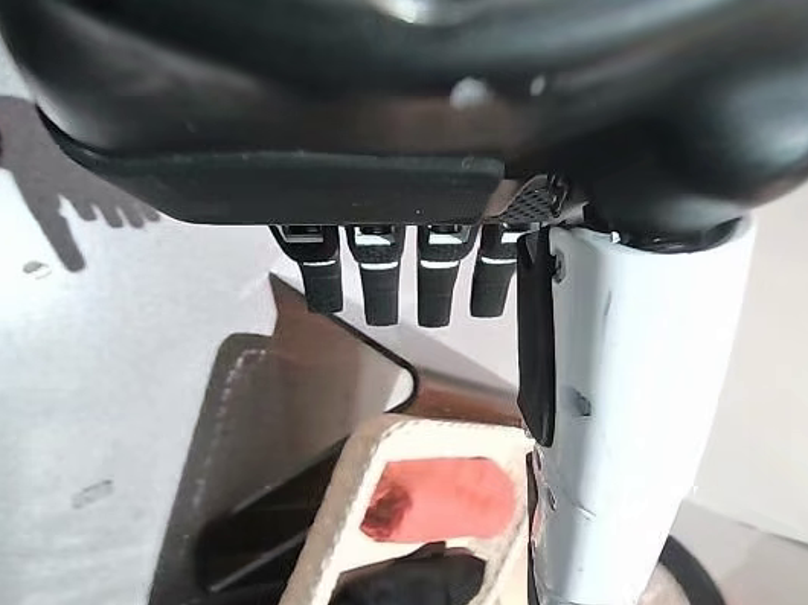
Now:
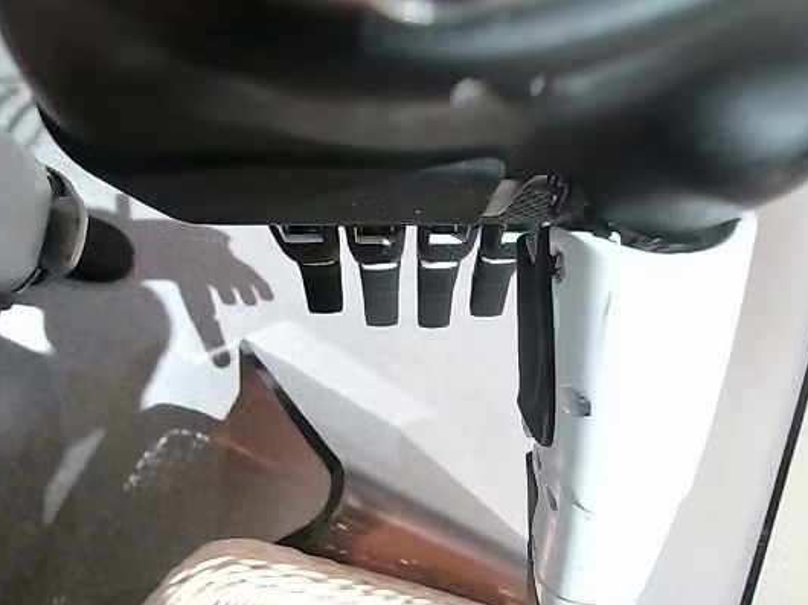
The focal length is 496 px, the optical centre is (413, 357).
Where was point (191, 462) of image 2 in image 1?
[258, 373]
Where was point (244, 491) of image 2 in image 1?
[300, 384]
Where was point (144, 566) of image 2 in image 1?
[246, 450]
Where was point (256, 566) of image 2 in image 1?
[405, 435]
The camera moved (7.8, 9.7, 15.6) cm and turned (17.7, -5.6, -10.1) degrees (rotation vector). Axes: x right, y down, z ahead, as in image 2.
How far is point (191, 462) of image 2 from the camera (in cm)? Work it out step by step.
In image 1: (258, 373)
Lens distortion: small
With the camera's turn undone = (258, 373) rotated by (-17.7, 5.6, 10.1) degrees = (289, 505)
Disparity in x = 289 - 191 = 98 px
Pixels from centre = 289 - 413 = -124 px
Depth = (focal length × move right - pixels from centre × move ahead) / disparity = (496 × 7.8 - (-124) × 15.6) / 98 = (3868.8 - (-1934.4)) / 98 = 5803.2 / 98 = 59.2 cm
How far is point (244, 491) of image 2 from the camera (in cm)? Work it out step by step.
In image 1: (300, 384)
Lens distortion: small
With the camera's turn undone = (300, 384) rotated by (-17.7, 5.6, 10.1) degrees = (328, 525)
Disparity in x = 328 - 244 = 84 px
Pixels from centre = 328 - 413 = -85 px
Depth = (focal length × move right - pixels from centre × move ahead) / disparity = (496 × 7.8 - (-85) × 15.6) / 84 = (3868.8 - (-1326)) / 84 = 5194.8 / 84 = 61.8 cm
